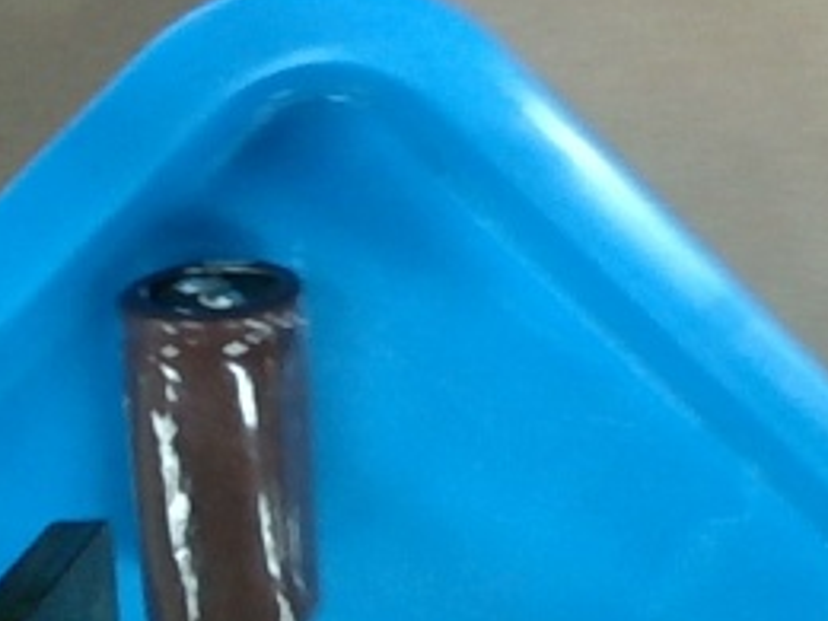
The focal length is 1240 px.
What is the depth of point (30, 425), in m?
0.22
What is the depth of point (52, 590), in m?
0.13
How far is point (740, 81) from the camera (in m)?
0.24
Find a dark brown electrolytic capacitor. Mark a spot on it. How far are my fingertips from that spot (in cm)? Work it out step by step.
Where the fingertips would meet: pixel (480, 594), depth ~ 16.4 cm
Dark brown electrolytic capacitor: pixel (224, 460), depth ~ 19.2 cm
Forward = object depth - fingertip depth = 19.2 - 16.4 = 2.8 cm
Right of the fingertips ~ -4.2 cm
Down from the fingertips ~ -1.1 cm
Distance = sqrt(forward**2 + right**2 + down**2) = sqrt(2.8**2 + (-4.2)**2 + (-1.1)**2) = 5.2 cm
